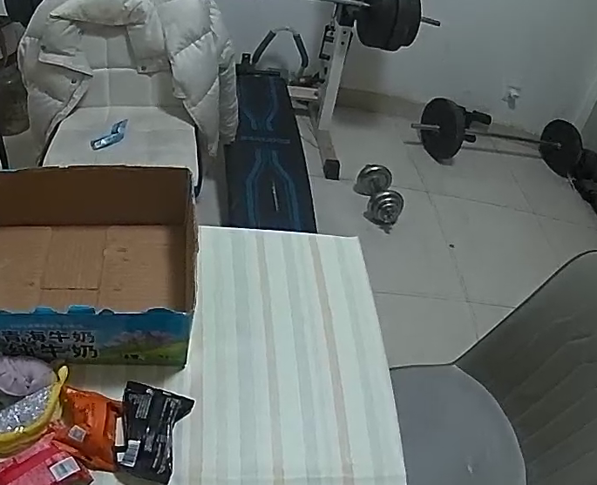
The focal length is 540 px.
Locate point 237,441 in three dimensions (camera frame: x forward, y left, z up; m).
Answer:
(0.546, 0.062, -0.212)

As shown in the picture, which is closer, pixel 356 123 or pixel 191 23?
pixel 191 23

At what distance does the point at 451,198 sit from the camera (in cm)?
213.0

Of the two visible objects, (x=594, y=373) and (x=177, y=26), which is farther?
(x=177, y=26)

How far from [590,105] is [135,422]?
272.0cm

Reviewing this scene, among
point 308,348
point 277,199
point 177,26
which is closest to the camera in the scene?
point 308,348

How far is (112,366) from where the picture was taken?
1.895 ft

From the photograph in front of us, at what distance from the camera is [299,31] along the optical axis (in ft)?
6.926

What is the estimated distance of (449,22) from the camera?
2170 mm

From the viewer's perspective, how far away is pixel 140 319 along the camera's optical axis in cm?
51.9

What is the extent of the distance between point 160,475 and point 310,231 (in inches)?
48.62

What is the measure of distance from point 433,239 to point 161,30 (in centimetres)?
116.1

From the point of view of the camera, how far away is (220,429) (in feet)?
1.808

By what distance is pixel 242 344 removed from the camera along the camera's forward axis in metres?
0.638

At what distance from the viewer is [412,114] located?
2483 mm

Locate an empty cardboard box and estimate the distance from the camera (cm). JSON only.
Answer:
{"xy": [64, 250], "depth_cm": 67.2}

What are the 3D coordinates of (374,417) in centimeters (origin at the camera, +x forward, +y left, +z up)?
(60.5, -9.4, -19.9)

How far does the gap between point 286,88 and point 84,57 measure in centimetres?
91.5
